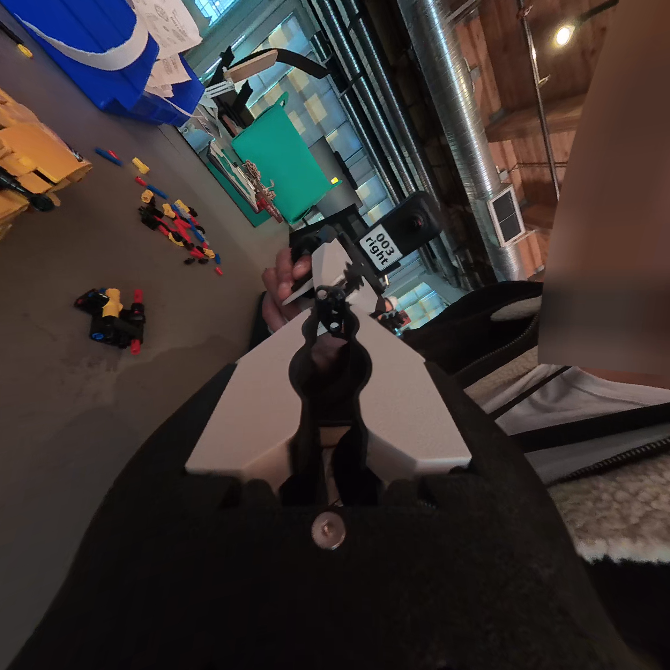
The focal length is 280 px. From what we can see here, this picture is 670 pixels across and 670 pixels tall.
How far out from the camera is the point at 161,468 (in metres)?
0.063

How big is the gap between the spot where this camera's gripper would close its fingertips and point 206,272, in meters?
0.233

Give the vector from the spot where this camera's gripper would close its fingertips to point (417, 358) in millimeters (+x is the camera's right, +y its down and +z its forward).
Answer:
(29, 22, -55)

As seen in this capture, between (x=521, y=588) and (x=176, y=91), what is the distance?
0.684m

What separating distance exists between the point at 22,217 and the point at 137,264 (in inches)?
2.67

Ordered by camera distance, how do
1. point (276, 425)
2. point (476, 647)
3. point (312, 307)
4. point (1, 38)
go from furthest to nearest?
1. point (1, 38)
2. point (312, 307)
3. point (276, 425)
4. point (476, 647)

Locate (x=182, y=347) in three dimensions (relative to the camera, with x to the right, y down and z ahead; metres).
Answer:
(-0.118, 0.010, 0.217)

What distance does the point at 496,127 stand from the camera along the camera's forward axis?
3.373 m

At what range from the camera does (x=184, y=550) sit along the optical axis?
0.154 feet

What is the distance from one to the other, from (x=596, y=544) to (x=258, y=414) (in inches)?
9.44

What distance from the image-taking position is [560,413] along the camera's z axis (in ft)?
0.814

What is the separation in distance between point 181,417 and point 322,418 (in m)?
0.274

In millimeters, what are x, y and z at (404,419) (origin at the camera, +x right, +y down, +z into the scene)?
(19, 23, 75)

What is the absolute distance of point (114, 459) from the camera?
13.3 cm

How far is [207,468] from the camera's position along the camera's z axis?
64mm

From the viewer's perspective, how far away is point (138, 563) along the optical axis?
4.7cm

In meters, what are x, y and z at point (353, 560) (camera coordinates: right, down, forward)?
(0.003, 0.037, 0.046)

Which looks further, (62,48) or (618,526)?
(62,48)

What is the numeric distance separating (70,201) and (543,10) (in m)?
4.118

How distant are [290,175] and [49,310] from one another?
1272 mm

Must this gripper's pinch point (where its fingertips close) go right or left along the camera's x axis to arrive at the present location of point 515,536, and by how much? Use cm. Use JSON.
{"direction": "right", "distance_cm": 3.4}

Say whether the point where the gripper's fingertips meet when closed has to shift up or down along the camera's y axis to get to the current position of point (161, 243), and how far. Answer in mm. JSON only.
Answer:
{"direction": "up", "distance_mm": 76}

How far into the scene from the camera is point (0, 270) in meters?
0.138

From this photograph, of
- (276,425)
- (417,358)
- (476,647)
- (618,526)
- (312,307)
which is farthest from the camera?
(618,526)

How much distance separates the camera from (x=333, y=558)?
46 mm

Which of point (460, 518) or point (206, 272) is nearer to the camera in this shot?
point (460, 518)

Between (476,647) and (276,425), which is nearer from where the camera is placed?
(476,647)
